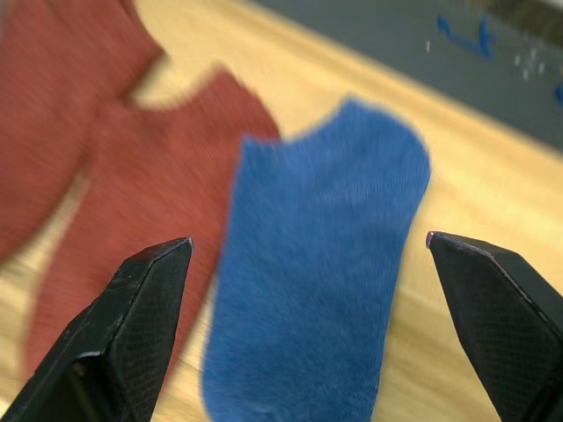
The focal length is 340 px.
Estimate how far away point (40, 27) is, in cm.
18.4
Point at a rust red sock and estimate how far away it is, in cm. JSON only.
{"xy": [164, 164], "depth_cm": 17.4}
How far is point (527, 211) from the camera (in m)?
0.182
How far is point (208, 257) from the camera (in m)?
0.164
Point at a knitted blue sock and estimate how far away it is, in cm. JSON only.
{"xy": [323, 208], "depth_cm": 16.9}
